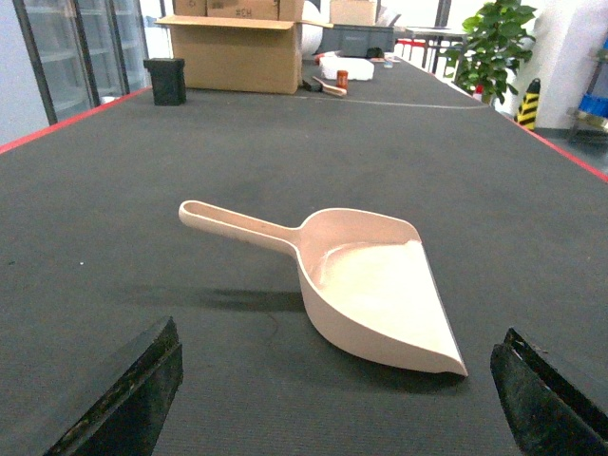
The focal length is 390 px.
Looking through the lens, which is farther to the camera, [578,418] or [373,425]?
[373,425]

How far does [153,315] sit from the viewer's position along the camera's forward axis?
1.270 feet

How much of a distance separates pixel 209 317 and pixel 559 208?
0.595m

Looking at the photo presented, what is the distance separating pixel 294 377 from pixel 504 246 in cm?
36.3

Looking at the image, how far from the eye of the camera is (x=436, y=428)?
290mm

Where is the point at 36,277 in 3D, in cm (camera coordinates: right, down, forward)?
(-31.9, 4.9, 43.4)

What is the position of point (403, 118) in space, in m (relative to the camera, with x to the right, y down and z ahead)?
(0.288, -0.381, 1.232)

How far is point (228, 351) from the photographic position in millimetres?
352

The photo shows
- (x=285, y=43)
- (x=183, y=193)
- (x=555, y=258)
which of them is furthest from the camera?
(x=285, y=43)

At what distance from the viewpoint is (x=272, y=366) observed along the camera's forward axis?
33.9 cm

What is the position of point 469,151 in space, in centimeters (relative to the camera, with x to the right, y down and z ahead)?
(37.8, -20.5, 92.4)

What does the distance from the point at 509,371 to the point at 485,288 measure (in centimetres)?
38.2

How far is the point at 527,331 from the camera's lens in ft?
1.255

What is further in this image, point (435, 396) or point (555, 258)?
point (555, 258)

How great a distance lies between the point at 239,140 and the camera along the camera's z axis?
3.304ft

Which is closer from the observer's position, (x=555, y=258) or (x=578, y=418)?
(x=578, y=418)

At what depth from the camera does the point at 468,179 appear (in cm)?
76.4

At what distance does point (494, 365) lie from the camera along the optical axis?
10.3 cm

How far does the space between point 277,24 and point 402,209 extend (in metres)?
0.996

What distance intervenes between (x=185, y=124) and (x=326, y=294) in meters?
0.905

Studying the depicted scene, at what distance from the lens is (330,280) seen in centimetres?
44.1

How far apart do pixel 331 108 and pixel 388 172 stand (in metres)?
0.679

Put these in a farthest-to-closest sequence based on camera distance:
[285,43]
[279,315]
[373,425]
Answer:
[285,43] > [279,315] > [373,425]
